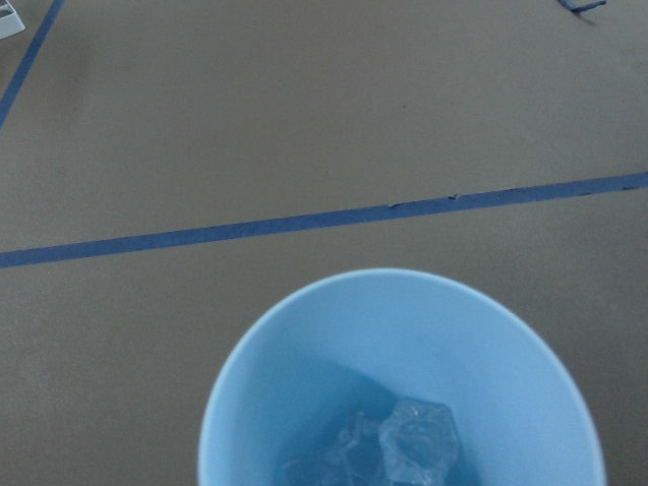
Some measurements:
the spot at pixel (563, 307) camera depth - 20.0 cm
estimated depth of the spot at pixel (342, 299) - 12.8 cm
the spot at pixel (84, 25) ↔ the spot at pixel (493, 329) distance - 39.7 cm
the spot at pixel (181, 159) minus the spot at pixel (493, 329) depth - 14.8 cm
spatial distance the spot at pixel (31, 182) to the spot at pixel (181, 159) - 8.6 cm
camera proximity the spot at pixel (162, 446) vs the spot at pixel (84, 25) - the spot at pixel (162, 446)
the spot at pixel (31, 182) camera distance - 26.9 cm
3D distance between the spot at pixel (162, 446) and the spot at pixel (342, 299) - 10.2 cm
